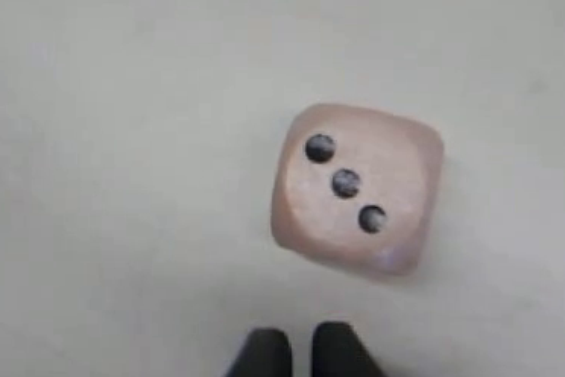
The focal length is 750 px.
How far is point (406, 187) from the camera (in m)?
0.139
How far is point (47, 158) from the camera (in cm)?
17.5
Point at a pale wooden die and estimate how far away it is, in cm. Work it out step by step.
Position in the image: (357, 177)
Opposite edges: (278, 171), (433, 203)
Apparent size = sqrt((433 - 278)^2 + (203 - 171)^2) = 158 px
Actual size: about 3.0 cm
Distance = focal length * actual size / apparent size = 750 * 3.0 / 158 = 14.2 cm
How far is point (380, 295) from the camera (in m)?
0.163
